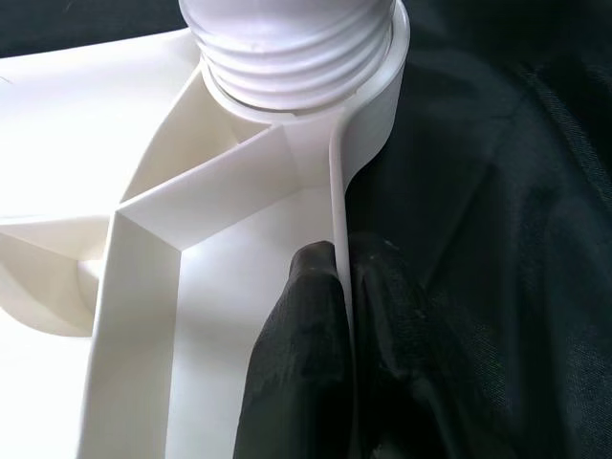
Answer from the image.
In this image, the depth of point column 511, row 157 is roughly 0.13 meters.
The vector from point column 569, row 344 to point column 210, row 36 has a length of 0.13 meters.
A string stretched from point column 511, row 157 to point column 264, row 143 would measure 0.08 meters.
